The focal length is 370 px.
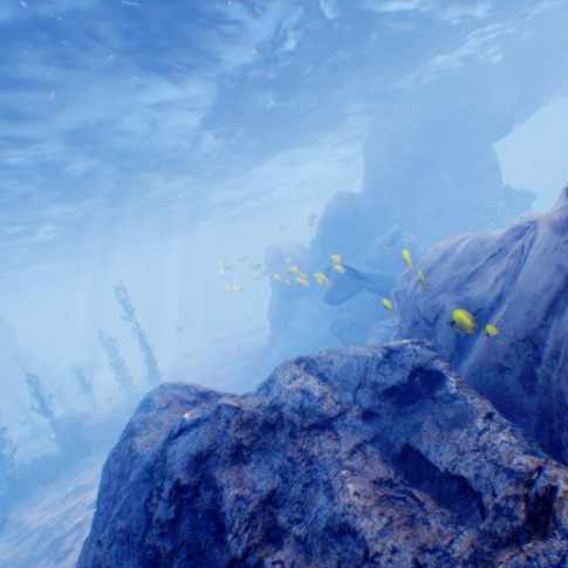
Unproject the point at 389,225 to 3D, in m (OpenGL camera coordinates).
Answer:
(6.92, 3.72, -24.47)

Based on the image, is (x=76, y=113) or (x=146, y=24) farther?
(x=76, y=113)

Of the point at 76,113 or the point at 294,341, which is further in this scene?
the point at 294,341

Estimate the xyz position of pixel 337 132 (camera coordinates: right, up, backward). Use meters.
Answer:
(3.89, 10.60, -27.31)

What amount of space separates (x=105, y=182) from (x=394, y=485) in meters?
22.5

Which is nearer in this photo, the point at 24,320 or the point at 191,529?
the point at 191,529

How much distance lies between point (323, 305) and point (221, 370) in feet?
31.2

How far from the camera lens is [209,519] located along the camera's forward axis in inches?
131

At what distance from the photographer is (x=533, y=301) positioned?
4.15 metres

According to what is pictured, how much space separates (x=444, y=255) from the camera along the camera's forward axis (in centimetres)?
756

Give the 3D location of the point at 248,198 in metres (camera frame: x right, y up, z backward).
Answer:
(-3.43, 8.42, -38.57)

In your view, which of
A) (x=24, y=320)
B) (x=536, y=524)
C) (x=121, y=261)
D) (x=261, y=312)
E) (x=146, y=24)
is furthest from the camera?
(x=24, y=320)

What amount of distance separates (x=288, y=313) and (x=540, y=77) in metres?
21.8

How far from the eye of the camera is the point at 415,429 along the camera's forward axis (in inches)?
161

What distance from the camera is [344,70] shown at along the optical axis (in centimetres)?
1827

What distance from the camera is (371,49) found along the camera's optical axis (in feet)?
56.3

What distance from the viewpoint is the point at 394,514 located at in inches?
125

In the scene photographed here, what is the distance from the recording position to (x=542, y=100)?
26.9 meters

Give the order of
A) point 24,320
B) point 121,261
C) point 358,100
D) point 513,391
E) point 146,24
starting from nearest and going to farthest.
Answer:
point 513,391, point 146,24, point 358,100, point 121,261, point 24,320

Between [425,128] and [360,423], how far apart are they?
2361 centimetres

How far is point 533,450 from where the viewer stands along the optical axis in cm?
308

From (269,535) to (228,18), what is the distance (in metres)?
13.8

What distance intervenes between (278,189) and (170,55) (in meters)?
26.2
